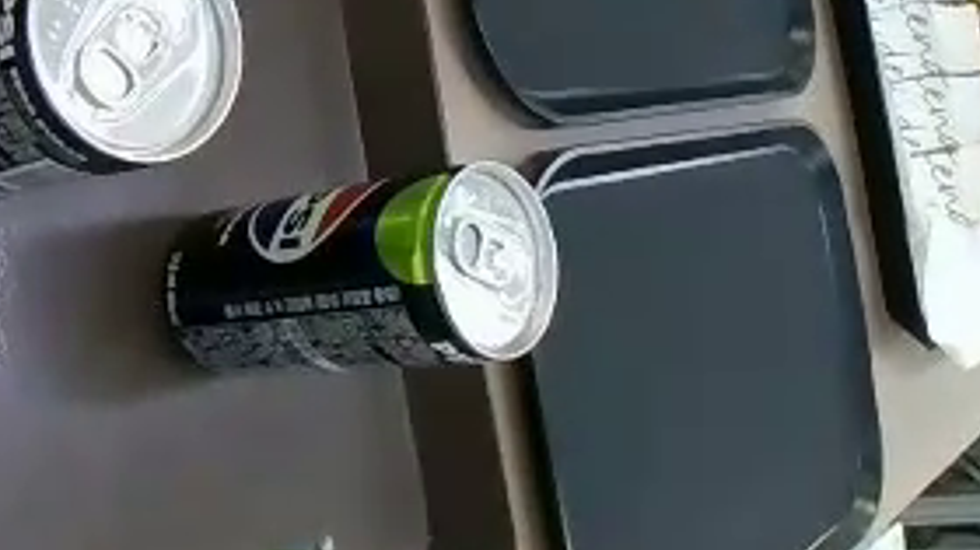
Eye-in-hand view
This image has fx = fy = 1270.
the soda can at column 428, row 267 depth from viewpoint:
30.5 cm
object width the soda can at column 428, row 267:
4.9 cm
